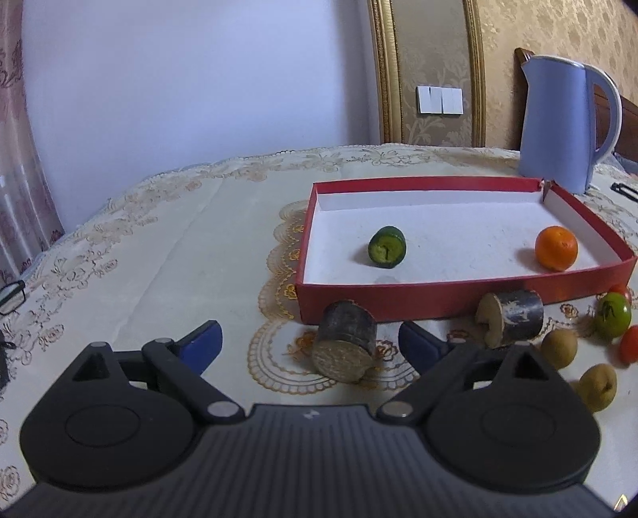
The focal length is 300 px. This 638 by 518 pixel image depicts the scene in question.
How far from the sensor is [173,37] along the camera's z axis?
0.664 metres

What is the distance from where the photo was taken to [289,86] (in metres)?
0.808

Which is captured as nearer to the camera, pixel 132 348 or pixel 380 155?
pixel 132 348

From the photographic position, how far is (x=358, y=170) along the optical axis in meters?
0.458

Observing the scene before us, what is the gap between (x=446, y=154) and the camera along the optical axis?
21.28 inches

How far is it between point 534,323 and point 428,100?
86.3cm

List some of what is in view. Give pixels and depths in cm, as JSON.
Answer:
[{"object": "red tray", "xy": [458, 305], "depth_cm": 17.2}, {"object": "counter", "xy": [159, 259], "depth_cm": 29.3}, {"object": "dark sugarcane stub", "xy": [346, 346], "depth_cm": 14.1}]

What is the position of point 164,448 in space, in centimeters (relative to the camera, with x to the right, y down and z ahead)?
(-2.9, 3.8, 4.4)

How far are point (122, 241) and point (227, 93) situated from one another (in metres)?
0.645

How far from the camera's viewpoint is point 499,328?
142 millimetres

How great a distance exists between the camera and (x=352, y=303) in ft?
0.544

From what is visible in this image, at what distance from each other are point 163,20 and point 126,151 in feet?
1.492

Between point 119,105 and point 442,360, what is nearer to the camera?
point 442,360

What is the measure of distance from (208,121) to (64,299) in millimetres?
737

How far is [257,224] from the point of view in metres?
0.337

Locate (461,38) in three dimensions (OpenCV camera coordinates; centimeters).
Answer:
(49.3, -70.2, 69.6)

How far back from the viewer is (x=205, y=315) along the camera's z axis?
0.211 meters
